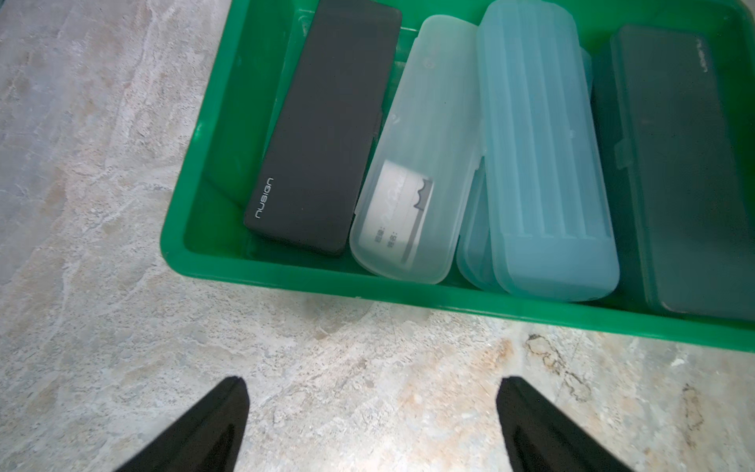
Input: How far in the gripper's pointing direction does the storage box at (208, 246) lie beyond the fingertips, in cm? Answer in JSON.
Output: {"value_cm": 7.1}
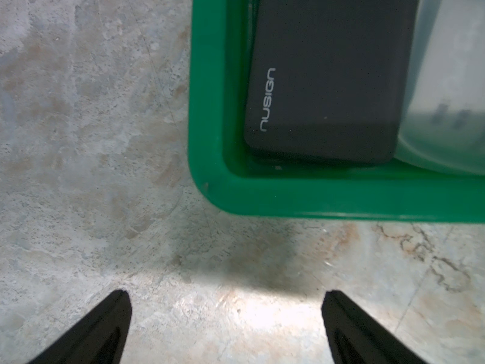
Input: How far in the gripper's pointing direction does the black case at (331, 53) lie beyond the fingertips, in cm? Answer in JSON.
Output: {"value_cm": 4.8}
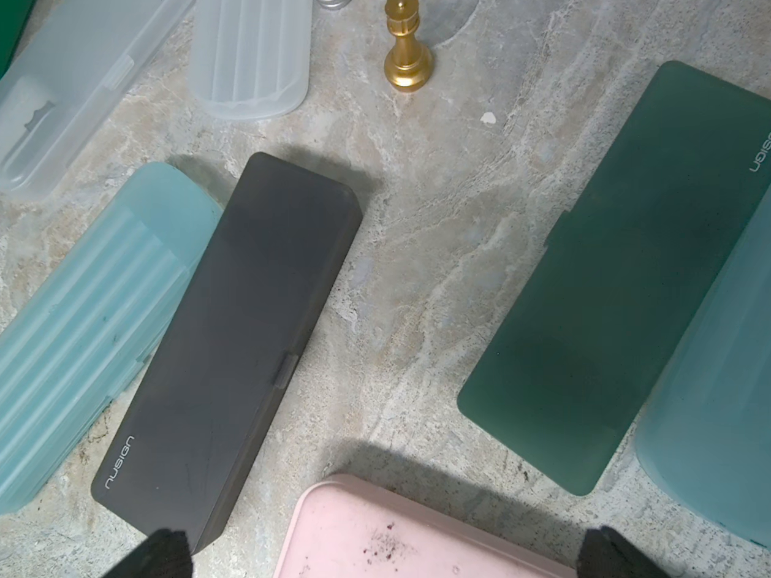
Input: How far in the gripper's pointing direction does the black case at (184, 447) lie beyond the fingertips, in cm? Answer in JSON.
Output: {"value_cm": 10.1}
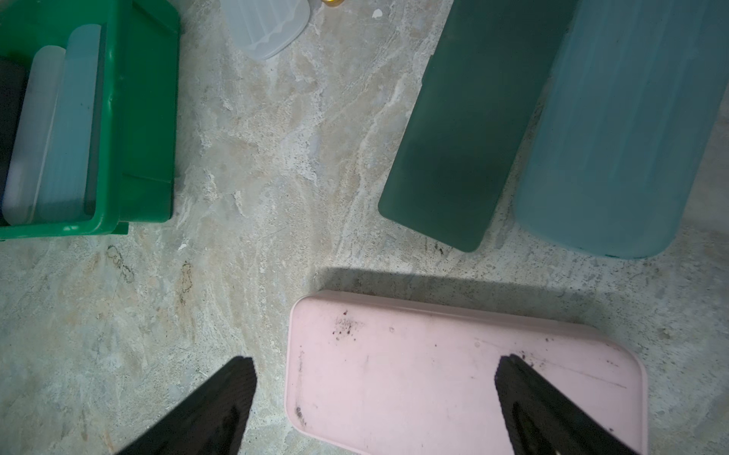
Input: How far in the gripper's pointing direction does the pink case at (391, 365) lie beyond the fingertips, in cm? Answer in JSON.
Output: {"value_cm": 4.2}
